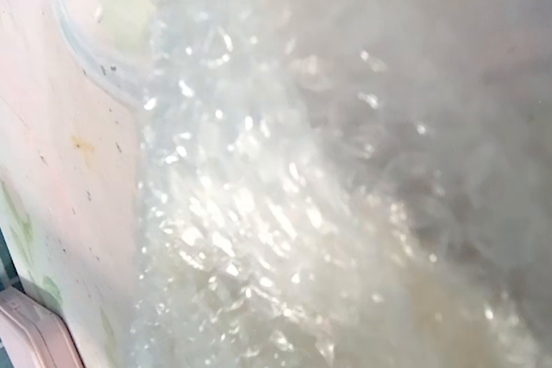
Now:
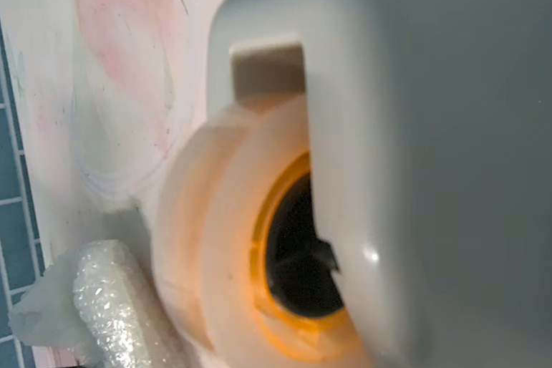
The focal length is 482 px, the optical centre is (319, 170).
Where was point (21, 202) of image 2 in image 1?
out of view
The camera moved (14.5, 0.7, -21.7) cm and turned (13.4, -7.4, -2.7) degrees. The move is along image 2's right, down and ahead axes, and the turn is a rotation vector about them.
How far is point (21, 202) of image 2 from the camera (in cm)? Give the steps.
Match in image 1: out of view, so can't triangulate
Depth ≈ 67.5 cm
